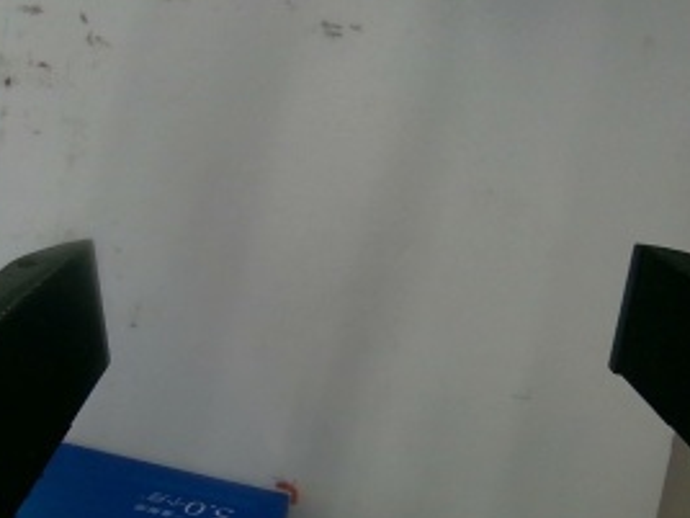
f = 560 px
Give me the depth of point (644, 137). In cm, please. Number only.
22.5
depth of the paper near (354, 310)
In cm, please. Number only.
22.4
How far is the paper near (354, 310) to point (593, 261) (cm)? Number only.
9.5
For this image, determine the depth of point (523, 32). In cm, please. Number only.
22.2
